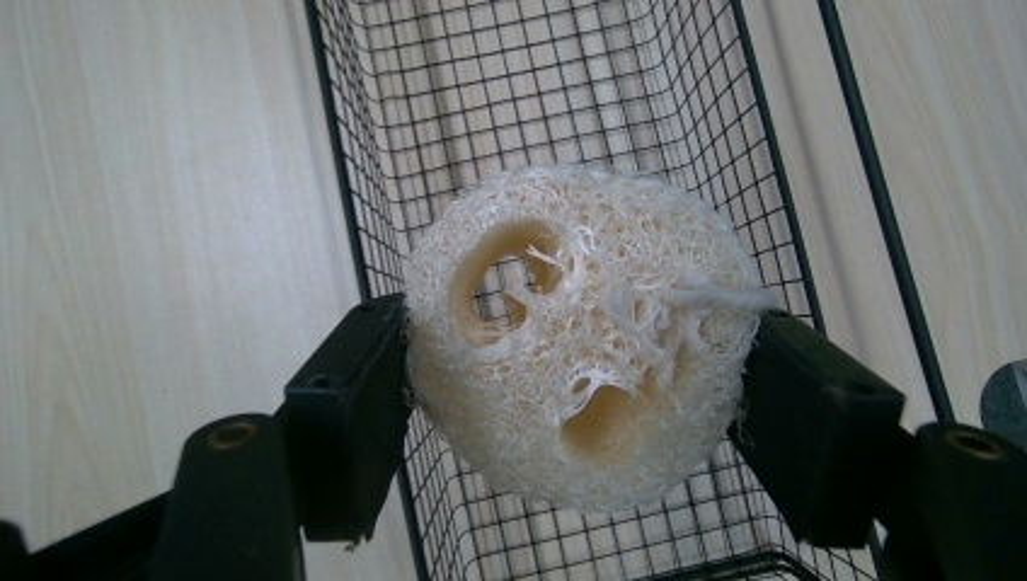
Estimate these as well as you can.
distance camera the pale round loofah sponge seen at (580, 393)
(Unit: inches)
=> 3.0 inches
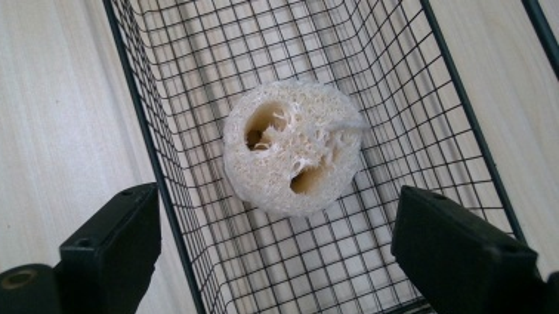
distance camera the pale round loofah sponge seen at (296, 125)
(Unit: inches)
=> 5.6 inches
